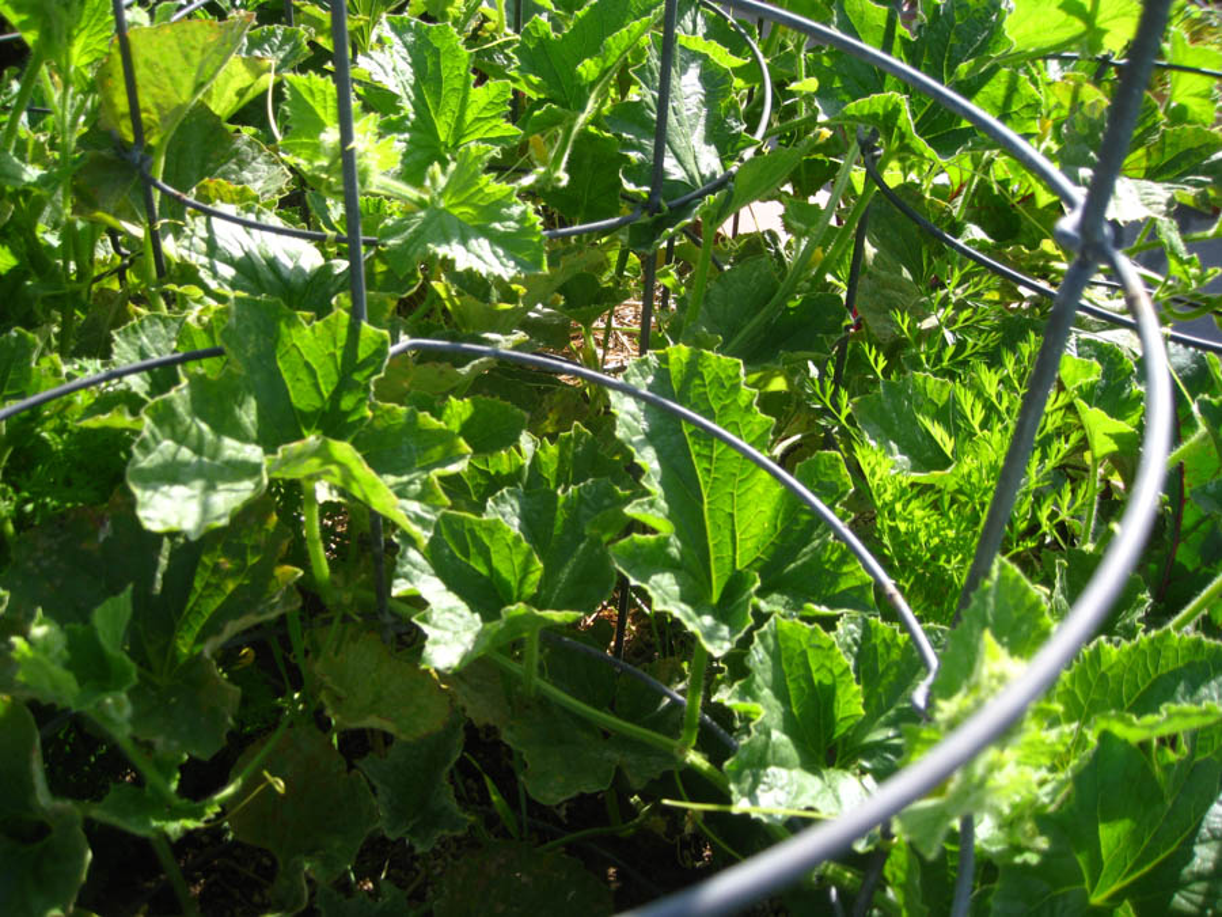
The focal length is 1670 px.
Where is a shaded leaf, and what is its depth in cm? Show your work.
Pixel: (197, 457)
Edge pixels: (167, 530), (231, 372)
Apparent span = sqrt((231 - 167)^2 + (530 - 372)^2) = 170 px
Physical span ≈ 7.3 cm
Distance = focal length * physical span / apparent span = 1670 * 7.3 / 170 = 71.7 cm
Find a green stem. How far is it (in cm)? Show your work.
Pixel: (619, 726)
Edge pixels: (489, 658), (728, 780)
Apparent span = sqrt((728 - 489)^2 + (780 - 658)^2) = 268 px
Physical span ≈ 13.1 cm
Distance = focal length * physical span / apparent span = 1670 * 13.1 / 268 = 81.6 cm
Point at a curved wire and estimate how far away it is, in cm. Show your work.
Pixel: (720, 436)
Edge pixels: (410, 338), (936, 656)
Apparent span = sqrt((936 - 410)^2 + (656 - 338)^2) = 615 px
Physical span ≈ 27.6 cm
Distance = focal length * physical span / apparent span = 1670 * 27.6 / 615 = 74.9 cm
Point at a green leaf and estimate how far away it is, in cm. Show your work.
Pixel: (720, 504)
Edge pixels: (655, 355), (747, 626)
Apparent span = sqrt((747 - 655)^2 + (626 - 355)^2) = 286 px
Physical span ≈ 13.8 cm
Distance = focal length * physical span / apparent span = 1670 * 13.8 / 286 = 80.6 cm
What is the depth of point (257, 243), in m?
0.880
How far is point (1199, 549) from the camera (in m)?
0.944
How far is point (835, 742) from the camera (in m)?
0.761
